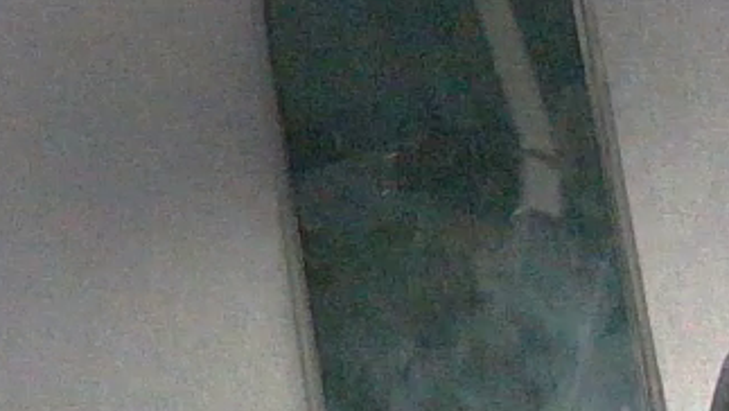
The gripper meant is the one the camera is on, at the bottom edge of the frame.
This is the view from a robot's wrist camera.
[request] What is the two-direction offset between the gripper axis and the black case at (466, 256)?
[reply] Right 3.7 centimeters, down 4.9 centimeters
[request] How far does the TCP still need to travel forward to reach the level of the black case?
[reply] 9.8 centimeters
